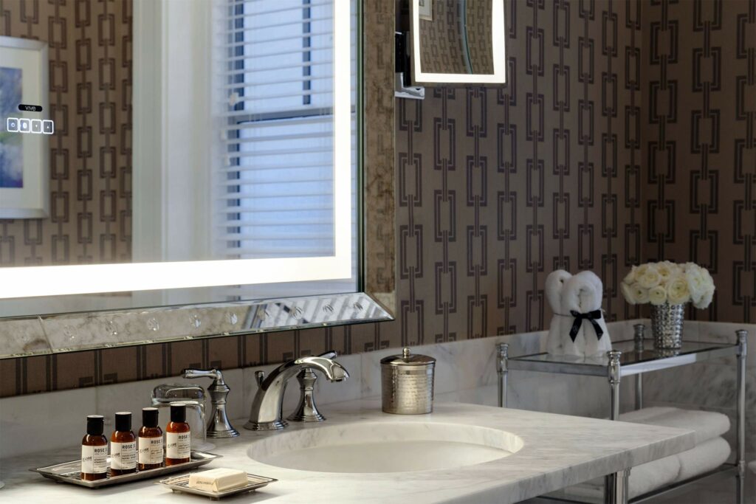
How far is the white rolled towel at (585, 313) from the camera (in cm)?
374.6
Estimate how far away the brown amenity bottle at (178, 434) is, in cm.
274.4
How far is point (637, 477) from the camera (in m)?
3.657
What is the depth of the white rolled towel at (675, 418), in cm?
393.7
